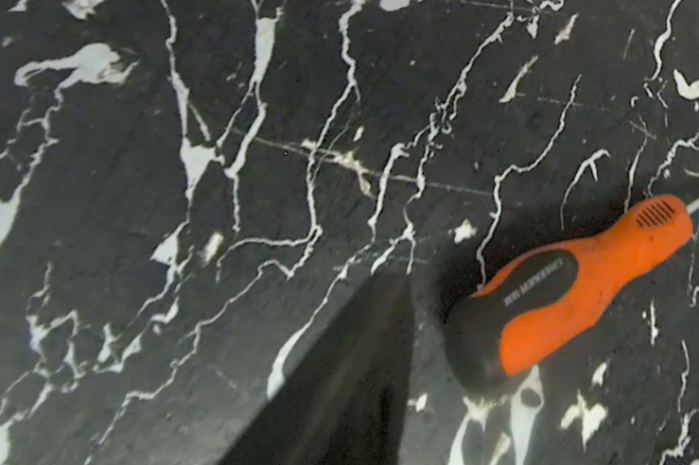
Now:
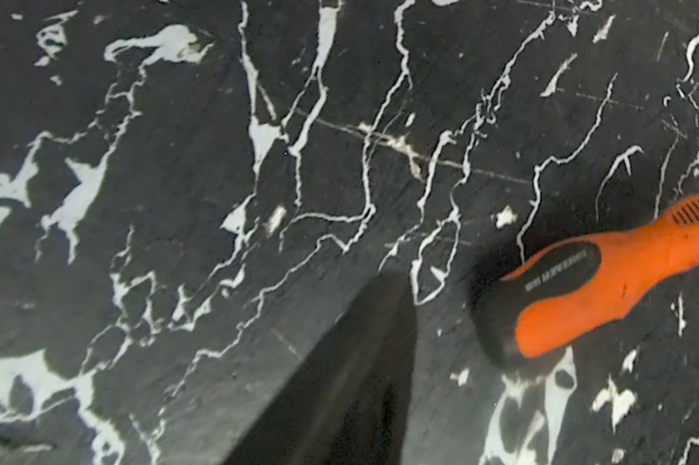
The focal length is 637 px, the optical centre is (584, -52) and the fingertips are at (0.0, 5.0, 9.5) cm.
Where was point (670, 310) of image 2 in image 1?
[641, 318]
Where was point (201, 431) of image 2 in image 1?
out of view
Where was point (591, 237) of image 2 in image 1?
[563, 245]
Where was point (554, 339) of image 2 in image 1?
[537, 352]
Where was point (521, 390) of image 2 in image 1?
[485, 412]
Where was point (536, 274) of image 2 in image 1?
[513, 286]
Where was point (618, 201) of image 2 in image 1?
[585, 208]
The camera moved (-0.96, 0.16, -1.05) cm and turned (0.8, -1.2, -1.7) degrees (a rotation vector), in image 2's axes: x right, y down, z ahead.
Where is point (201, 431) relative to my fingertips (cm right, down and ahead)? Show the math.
Same point in image 1: out of view, so can't triangulate
Depth by eye ≈ 16.2 cm
Right of the camera ≈ -9.7 cm
Down from the camera ≈ 11.6 cm
From the fingertips = (right, down, depth) - fingertips = (-9.7, 11.6, 16.2) - (0.0, 5.0, 9.5) = (-9.7, 6.6, 6.7) cm
Between the fingers? no
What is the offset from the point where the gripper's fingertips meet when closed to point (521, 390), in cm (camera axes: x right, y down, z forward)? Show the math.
Same point in image 1: (485, 412)
Lens distortion: small
Corrected for the turn = (485, 412) rotated by (-0.8, 1.2, 1.7) degrees = (484, 421)
Disparity in x = 484 - 521 = -37 px
Pixels from centre = 484 - 584 = -100 px
Depth = (focal length · move right - pixels from centre · move ahead) / disparity = (637 · (-0.96) - (-100) · (-1.05)) / (-37) = (-611.52 - 105) / (-37) = -716.52 / (-37) = 19.4 cm
Right of the camera ≈ -1.9 cm
Down from the camera ≈ 12.6 cm
From the fingertips = (right, down, depth) - fingertips = (-1.9, 12.6, 19.4) - (0.0, 5.0, 9.5) = (-1.9, 7.6, 9.9) cm
Between the fingers? no
